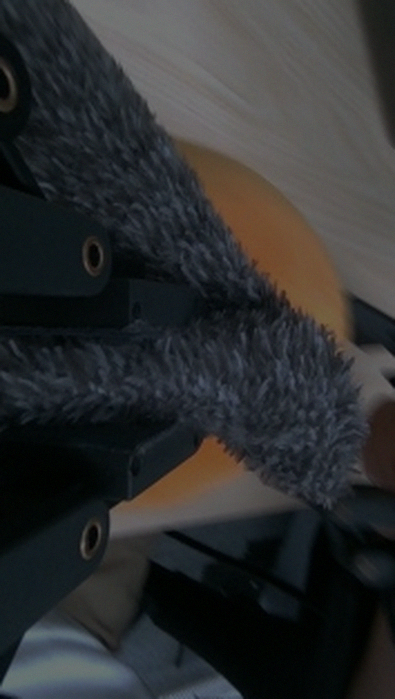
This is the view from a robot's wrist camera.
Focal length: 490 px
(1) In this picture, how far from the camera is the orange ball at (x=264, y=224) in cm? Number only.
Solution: 13.5
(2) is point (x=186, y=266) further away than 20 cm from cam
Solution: No.
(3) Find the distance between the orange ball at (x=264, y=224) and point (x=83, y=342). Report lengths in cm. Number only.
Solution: 7.4
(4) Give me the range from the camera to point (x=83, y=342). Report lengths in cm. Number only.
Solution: 8.1
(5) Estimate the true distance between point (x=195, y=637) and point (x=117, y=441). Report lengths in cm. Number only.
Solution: 49.3
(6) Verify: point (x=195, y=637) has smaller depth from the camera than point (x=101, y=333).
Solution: No.
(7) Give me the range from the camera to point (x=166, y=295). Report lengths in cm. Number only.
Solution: 8.4
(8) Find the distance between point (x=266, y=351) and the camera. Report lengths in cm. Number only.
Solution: 9.2
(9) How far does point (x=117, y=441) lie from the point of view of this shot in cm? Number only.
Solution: 8.0
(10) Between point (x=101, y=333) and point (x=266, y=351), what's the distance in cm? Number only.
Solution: 3.2
